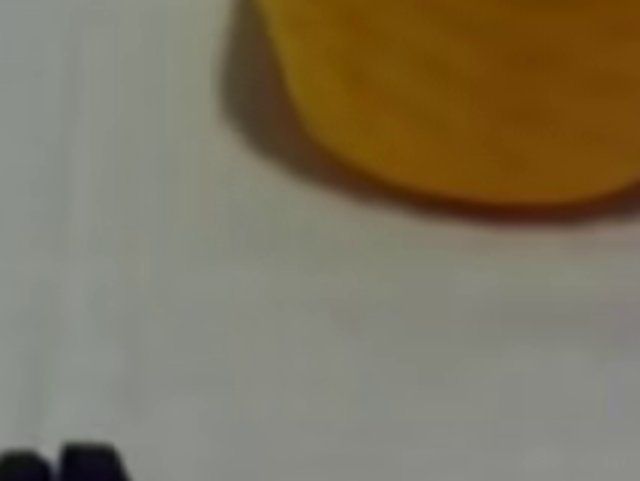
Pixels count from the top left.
How far off is the yellow basket near <524, 43> from whoever took this picture?
a. 0.17 metres
b. 0.30 metres
c. 0.09 metres
b.
How much distance separates the camera from pixel <419, 317>?
a. 0.72 metres
b. 0.34 metres
c. 1.54 metres
b.
Compute the depth of pixel <148, 133> in camera coordinates.
a. 0.27 metres
b. 0.38 metres
c. 0.19 metres
d. 0.13 metres
b.
Give the depth of pixel <163, 353> relative to the camera.
a. 0.32 metres
b. 0.08 metres
c. 0.13 metres
d. 0.20 metres
a.
Estimate depth: pixel <524, 281>.
a. 0.35 metres
b. 0.75 metres
a.
How far is pixel <380, 223> from where the picture was taken?
a. 0.36 metres
b. 0.59 metres
a.
How much distance separates the camera from pixel <608, 425>?
a. 0.21 metres
b. 0.32 metres
b.
How far is pixel <232, 290> from where the picture was taken?
a. 0.24 metres
b. 0.34 metres
b.
